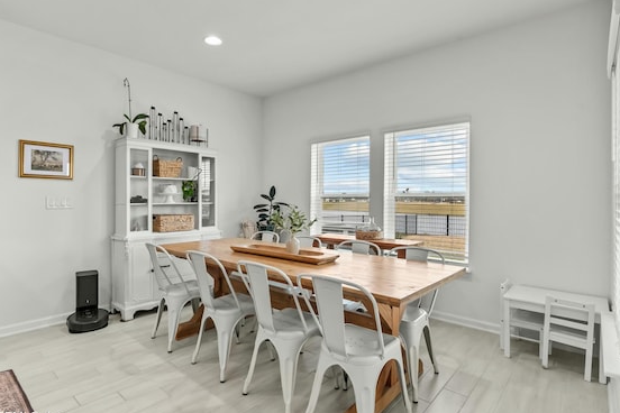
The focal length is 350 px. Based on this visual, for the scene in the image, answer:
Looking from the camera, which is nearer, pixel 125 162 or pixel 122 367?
pixel 122 367

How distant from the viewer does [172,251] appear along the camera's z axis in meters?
3.17

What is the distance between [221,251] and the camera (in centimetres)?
318

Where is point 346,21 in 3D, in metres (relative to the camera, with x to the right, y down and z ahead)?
(0.34, -1.75, 3.26)

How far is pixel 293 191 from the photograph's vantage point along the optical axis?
5.28 metres

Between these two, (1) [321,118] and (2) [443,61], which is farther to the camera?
(1) [321,118]

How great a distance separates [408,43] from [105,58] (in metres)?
3.37

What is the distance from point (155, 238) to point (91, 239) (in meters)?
0.67

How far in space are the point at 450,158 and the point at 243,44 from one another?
2572 mm

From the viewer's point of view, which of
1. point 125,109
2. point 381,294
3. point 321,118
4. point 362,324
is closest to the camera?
point 381,294

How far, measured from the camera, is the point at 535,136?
320 cm

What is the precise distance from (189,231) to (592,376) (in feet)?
13.4

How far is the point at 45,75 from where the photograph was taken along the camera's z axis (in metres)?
3.45

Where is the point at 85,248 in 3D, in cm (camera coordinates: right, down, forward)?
(-247, 46, 378)

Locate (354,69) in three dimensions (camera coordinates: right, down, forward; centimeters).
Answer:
(56, -175, 439)

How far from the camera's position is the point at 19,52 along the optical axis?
328cm

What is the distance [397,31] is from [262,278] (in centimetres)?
281

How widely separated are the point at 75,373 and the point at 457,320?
345cm

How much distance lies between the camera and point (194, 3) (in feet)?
9.66

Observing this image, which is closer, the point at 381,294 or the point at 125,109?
the point at 381,294

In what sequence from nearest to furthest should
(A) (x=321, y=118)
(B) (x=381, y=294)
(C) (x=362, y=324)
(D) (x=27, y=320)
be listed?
1. (B) (x=381, y=294)
2. (C) (x=362, y=324)
3. (D) (x=27, y=320)
4. (A) (x=321, y=118)

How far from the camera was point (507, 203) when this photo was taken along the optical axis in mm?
3370

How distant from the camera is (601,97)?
2.87m
